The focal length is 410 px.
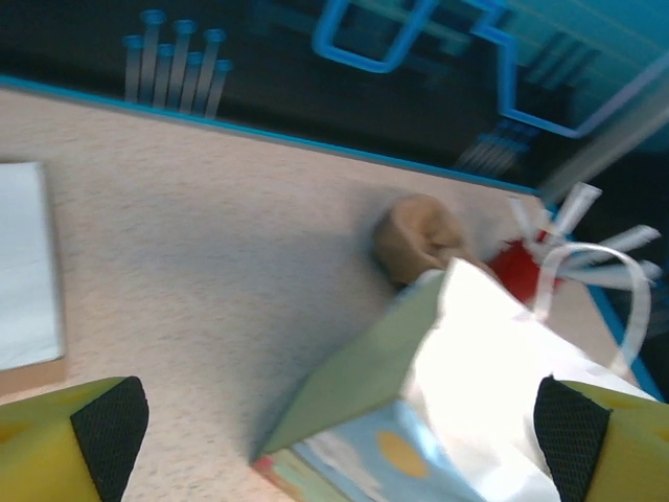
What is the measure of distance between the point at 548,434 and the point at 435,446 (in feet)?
0.379

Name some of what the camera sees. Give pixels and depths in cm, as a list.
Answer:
- flat box [26, 272]: 34.4 cm

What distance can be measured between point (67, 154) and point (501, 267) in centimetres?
61.2

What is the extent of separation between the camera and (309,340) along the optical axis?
491 mm

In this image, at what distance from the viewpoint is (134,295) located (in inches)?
16.93

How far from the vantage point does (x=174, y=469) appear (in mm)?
364

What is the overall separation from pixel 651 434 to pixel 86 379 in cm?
42.5

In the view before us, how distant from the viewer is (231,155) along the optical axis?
596 mm

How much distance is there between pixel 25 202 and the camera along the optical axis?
37.4 centimetres

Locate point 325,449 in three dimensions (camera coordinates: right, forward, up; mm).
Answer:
(-6, 270, -132)

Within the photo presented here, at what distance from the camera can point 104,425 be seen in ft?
0.254

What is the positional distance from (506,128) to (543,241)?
0.863 feet

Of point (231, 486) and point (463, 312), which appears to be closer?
point (463, 312)

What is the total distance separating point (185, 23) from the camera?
50.6 cm

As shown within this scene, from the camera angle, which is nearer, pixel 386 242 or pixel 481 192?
pixel 386 242

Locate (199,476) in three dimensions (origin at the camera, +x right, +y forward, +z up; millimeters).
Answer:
(-124, 369, -207)

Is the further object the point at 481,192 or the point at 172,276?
the point at 481,192

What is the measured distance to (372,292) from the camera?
572 millimetres
